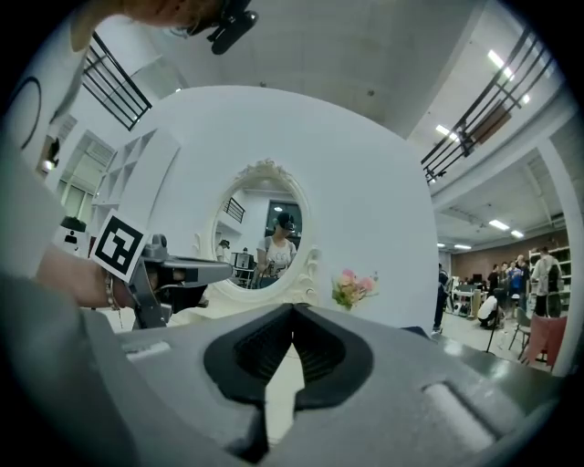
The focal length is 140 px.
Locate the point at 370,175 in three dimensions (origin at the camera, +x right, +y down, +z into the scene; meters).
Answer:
(0.443, -0.334, 0.700)

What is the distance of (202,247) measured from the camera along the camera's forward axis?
610 mm

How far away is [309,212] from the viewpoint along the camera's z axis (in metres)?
0.63

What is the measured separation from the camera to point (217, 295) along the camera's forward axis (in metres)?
0.56

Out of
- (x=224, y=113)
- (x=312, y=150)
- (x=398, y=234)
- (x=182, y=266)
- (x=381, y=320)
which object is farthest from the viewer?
(x=224, y=113)

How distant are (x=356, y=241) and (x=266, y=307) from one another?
61.2 centimetres

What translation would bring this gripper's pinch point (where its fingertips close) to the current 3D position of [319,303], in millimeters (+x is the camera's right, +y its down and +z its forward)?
(120, 252, 452)

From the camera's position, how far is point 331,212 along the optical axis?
2.138 ft

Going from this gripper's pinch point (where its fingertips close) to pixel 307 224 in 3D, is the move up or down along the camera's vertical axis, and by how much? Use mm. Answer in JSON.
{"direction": "up", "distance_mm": 92}

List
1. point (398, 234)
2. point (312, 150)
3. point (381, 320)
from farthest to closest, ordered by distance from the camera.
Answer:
point (312, 150) → point (398, 234) → point (381, 320)

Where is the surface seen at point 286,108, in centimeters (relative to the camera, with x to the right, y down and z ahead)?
(-6.2, -97.2, 85.6)

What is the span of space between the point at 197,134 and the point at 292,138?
2.720ft

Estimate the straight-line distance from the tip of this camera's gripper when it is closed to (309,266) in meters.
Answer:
0.48

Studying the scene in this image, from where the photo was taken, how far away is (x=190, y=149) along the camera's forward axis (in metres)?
0.83

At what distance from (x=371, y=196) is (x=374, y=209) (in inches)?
2.92

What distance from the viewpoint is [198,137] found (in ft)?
2.79

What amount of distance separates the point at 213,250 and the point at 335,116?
4.008 feet

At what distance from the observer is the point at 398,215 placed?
2.114 ft

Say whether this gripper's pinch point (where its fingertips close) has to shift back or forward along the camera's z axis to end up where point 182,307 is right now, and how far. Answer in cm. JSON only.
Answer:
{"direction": "forward", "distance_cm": 6.1}

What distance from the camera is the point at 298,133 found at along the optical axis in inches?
30.72

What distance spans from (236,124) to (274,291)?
116.4 cm

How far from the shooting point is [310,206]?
637 millimetres

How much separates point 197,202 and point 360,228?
0.92 metres

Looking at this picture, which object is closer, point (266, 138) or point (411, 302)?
point (411, 302)

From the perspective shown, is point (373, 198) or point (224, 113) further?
point (224, 113)

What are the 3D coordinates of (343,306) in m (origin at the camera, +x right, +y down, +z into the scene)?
(0.184, 0.270, 0.461)

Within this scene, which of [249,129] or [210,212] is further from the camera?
[249,129]
